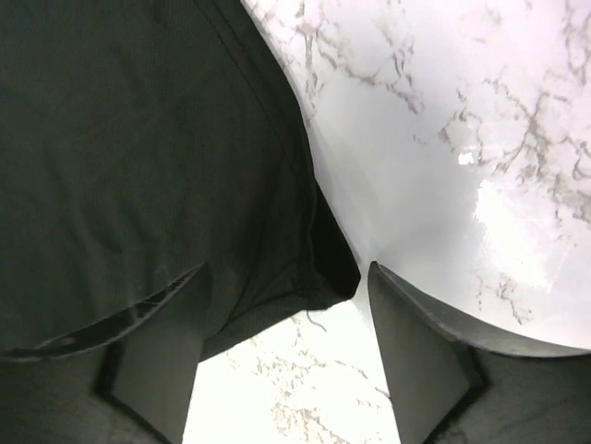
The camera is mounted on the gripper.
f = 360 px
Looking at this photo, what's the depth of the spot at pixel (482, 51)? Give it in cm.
12 cm
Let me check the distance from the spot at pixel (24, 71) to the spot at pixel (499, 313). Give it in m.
0.25 m
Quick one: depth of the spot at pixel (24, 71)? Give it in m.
0.18 m
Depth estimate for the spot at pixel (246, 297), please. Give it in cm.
17 cm
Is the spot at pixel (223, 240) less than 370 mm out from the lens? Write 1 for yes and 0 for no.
1
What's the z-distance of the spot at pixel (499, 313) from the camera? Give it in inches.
6 in
